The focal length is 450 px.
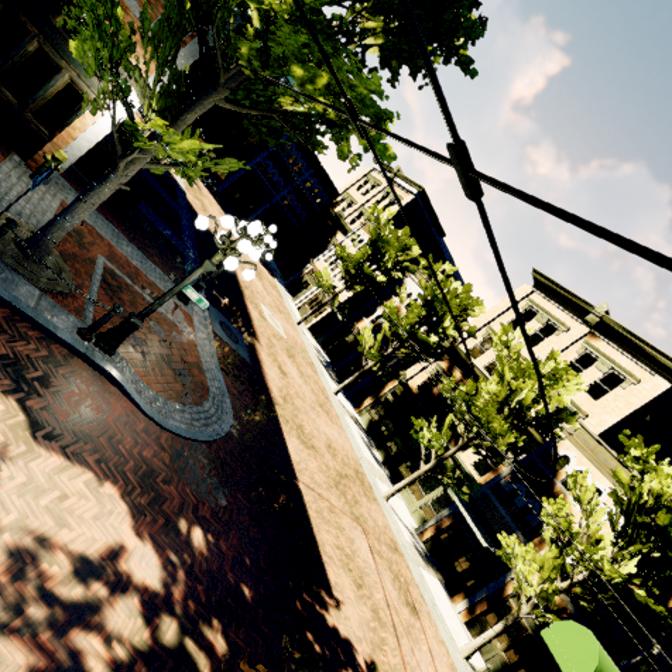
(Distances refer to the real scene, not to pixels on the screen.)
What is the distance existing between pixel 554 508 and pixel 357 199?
37.1m

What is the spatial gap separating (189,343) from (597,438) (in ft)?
60.5

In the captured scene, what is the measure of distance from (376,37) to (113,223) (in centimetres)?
927

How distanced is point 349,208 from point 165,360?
127 feet

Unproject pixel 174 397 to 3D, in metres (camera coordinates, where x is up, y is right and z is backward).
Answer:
(-1.39, -3.53, -9.88)

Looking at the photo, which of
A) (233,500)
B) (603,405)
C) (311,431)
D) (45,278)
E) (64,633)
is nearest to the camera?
(64,633)

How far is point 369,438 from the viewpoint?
1112 inches

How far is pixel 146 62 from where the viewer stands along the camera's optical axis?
7941mm

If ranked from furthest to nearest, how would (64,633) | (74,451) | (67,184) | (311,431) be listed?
(311,431) → (67,184) → (74,451) → (64,633)

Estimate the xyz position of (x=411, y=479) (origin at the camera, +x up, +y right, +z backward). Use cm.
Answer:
(-681, 356, -2080)

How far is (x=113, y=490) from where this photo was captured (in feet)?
21.2

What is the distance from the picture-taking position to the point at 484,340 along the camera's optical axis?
28.8m

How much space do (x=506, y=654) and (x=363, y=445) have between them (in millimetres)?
11446

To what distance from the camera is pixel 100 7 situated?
25.6ft

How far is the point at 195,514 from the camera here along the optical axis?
7793 millimetres

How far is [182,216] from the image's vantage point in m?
22.3

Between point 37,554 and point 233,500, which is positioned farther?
point 233,500

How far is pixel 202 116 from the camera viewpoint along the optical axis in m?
42.0

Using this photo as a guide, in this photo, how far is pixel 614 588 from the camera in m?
13.8

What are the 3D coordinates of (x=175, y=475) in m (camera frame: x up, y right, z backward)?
(-2.54, -2.89, -8.06)

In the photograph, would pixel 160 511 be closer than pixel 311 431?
Yes

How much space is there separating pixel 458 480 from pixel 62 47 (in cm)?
2031

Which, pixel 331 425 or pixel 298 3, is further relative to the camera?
pixel 331 425
